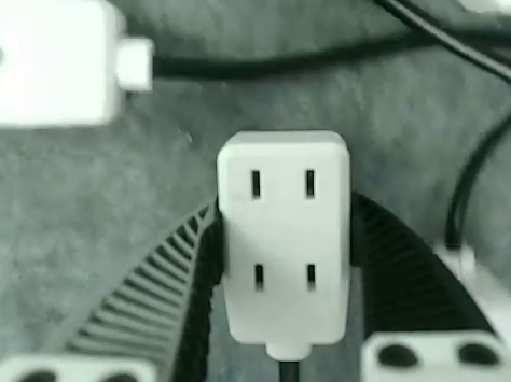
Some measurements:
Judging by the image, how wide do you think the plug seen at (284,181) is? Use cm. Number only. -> 2.8
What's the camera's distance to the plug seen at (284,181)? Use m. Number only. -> 0.109
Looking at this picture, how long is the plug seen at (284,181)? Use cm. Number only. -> 5.4
